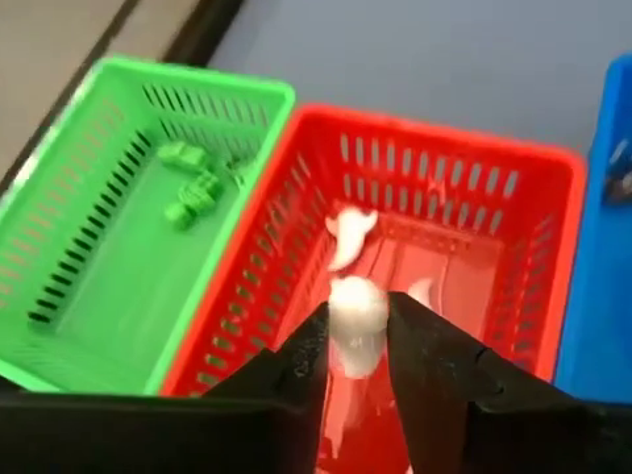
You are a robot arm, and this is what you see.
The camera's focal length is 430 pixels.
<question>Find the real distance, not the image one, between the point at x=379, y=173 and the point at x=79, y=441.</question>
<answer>About 0.172 meters.</answer>
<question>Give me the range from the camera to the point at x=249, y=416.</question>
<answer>About 0.034 meters.</answer>
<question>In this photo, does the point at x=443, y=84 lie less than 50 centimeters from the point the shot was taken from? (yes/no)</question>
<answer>Yes.</answer>
